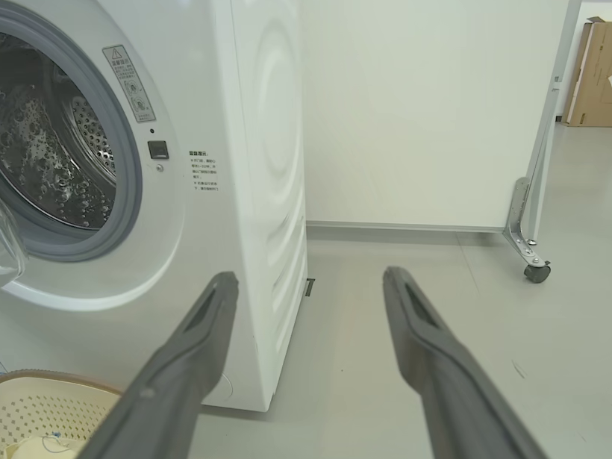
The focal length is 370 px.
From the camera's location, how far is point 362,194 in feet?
3.59

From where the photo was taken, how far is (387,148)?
1023 mm

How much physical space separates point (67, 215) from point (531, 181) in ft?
3.60

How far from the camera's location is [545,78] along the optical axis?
0.91 m

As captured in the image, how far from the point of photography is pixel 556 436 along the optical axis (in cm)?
58.1

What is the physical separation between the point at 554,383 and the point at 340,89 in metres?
0.81

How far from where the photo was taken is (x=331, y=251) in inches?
45.13

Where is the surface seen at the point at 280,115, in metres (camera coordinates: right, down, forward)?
(-0.040, -0.183, 0.598)

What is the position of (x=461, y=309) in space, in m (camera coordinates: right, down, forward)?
(0.369, 0.190, 0.878)

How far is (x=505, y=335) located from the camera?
0.79 metres

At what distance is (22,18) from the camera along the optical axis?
15.17 inches

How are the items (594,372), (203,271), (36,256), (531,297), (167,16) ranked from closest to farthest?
(167,16)
(203,271)
(36,256)
(594,372)
(531,297)

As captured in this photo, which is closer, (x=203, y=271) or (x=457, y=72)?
(x=203, y=271)

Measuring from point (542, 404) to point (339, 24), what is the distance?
0.91 meters

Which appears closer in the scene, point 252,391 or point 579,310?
point 252,391

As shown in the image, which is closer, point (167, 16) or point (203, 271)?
point (167, 16)

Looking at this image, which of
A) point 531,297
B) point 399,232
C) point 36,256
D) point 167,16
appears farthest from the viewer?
point 399,232

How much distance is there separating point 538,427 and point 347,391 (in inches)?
12.48

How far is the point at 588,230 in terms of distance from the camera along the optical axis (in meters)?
1.19

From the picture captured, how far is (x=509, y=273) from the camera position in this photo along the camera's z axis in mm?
999

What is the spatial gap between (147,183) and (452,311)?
721mm

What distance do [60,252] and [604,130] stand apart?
3.16 metres

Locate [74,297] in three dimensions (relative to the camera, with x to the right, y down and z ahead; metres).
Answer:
(-0.359, 0.105, 0.575)
